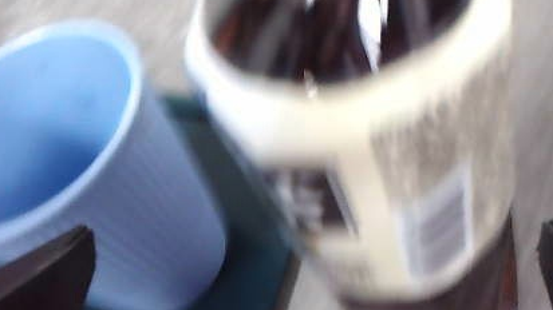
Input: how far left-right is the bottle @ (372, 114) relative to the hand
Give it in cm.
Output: Right: 0.7 centimetres.
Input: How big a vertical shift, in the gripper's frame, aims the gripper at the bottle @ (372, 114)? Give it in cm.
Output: Up: 3.7 centimetres.
